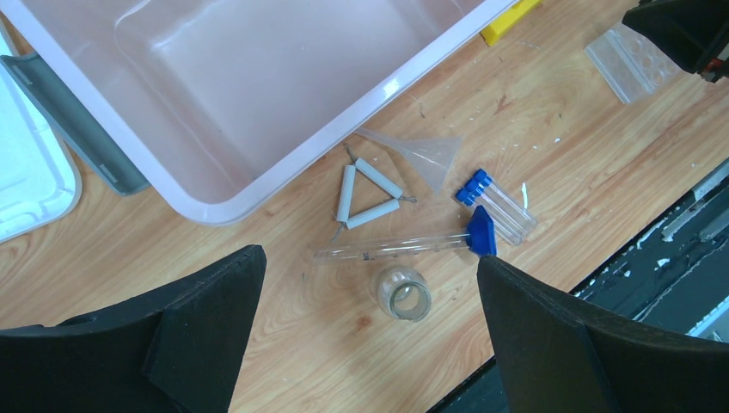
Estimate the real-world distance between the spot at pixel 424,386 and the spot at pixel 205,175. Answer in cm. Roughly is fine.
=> About 29 cm, straight-line.
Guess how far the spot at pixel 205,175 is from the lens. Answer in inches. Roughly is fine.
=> I'd estimate 10 in.
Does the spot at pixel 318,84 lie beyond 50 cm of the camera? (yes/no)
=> no
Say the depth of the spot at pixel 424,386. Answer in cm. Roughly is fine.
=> 38 cm from the camera.
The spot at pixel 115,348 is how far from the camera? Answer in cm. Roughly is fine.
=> 6 cm or so.
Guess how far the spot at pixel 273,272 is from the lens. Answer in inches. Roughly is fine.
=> It's 14 in away.
